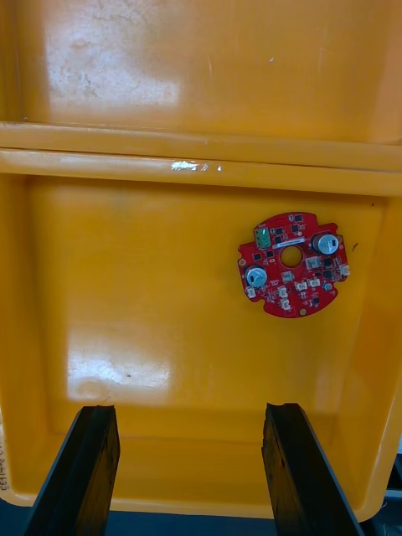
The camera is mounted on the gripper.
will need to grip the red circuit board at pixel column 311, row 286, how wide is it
Looks like 9.1 cm.

